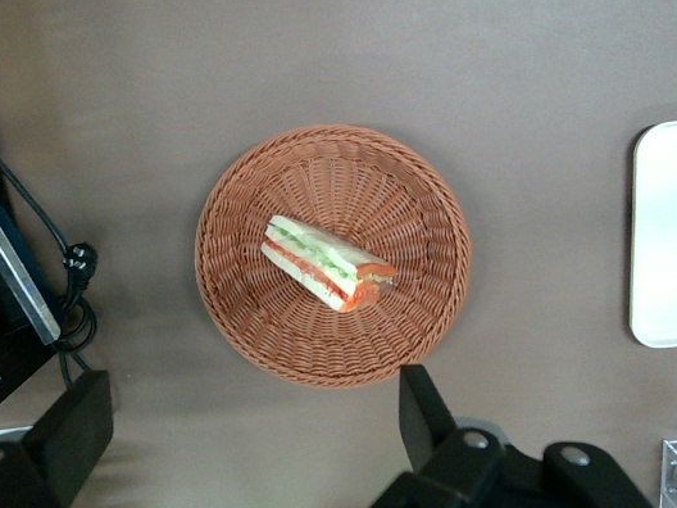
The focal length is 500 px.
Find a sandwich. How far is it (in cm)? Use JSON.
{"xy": [326, 264], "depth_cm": 48.1}
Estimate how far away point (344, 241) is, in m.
0.531
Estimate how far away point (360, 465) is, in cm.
64.9
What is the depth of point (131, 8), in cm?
53.9
